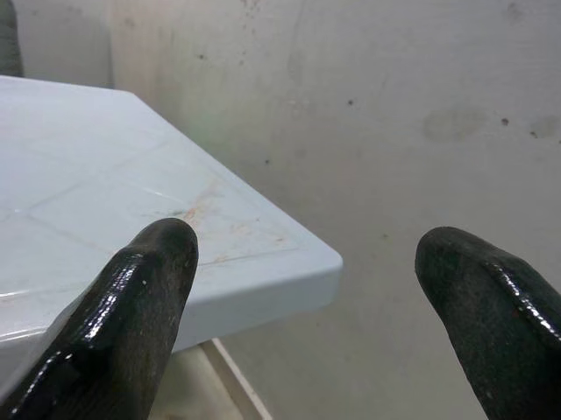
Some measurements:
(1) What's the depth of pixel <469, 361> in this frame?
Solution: 78mm.
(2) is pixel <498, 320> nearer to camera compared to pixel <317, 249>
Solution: Yes.
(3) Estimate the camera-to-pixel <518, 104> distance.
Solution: 400mm.
